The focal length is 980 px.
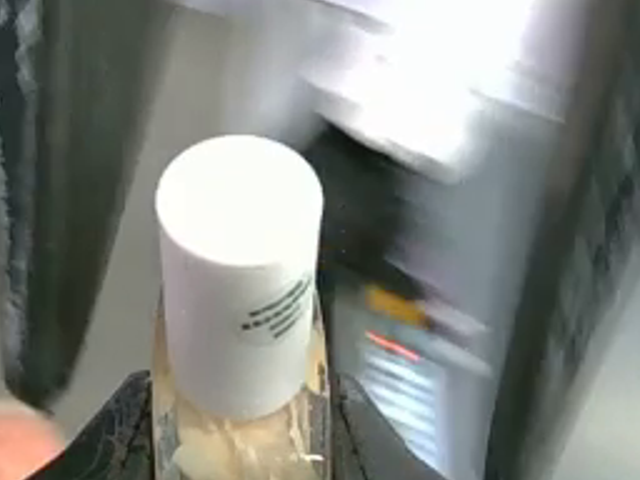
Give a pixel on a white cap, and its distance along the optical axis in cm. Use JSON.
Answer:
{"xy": [243, 261], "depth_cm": 8.7}

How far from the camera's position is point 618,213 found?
100 mm

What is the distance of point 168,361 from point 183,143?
0.547 m

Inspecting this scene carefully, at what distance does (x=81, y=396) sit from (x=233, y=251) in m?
0.440

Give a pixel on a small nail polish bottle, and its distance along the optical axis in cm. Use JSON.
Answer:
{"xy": [238, 471], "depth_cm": 10.9}

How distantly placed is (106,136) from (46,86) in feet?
0.046

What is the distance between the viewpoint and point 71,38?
10.0cm

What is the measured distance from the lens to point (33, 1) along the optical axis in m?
0.098

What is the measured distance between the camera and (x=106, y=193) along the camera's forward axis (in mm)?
116

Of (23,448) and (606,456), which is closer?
(23,448)

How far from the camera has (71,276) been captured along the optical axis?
0.365 ft

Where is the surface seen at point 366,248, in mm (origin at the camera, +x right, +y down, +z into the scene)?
(22, 5, 494)

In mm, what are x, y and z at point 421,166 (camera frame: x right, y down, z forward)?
(49, -36, 493)

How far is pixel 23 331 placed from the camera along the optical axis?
0.109 meters

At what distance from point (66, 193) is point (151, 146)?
0.542 metres

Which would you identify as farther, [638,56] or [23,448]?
[23,448]

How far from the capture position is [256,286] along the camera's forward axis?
3.52 inches

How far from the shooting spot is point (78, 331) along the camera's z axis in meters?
0.115

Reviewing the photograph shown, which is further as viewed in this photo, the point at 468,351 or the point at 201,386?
the point at 468,351
